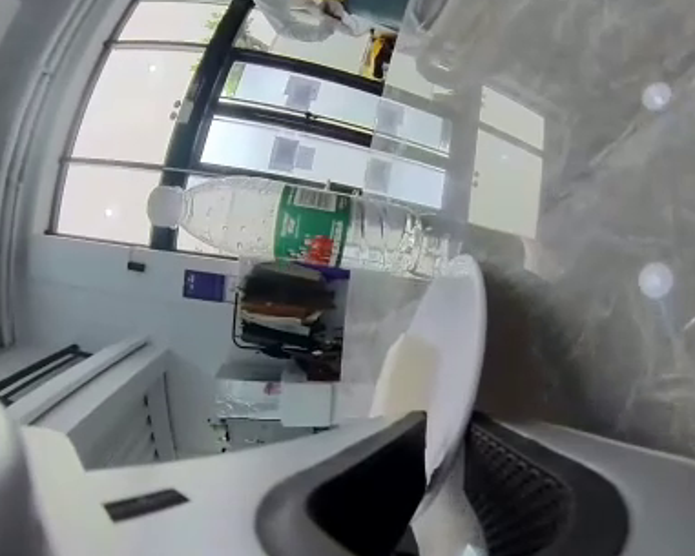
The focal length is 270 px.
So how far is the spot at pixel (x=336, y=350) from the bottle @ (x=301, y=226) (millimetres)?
2814 millimeters.

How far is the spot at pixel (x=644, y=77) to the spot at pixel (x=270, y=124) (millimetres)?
3844 millimeters.

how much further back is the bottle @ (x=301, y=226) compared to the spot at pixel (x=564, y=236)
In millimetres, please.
121 millimeters.

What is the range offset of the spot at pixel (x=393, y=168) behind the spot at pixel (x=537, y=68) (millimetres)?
281 millimeters.

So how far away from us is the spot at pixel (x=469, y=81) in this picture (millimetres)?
184 millimeters.

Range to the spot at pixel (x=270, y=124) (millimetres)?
3276 millimeters.

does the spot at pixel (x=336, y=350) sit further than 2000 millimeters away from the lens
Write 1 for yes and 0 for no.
1

